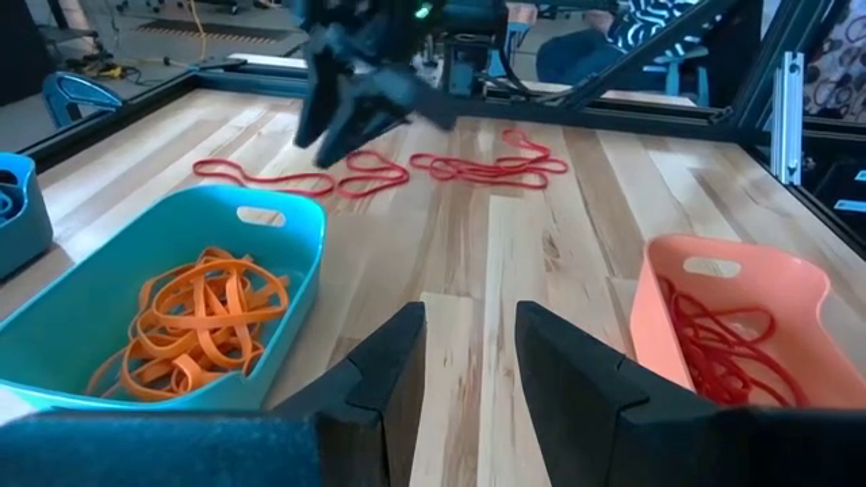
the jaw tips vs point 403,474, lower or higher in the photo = Higher.
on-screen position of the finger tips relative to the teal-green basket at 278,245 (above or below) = Below.
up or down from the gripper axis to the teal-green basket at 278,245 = Down.
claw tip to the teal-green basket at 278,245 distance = 217 millimeters.
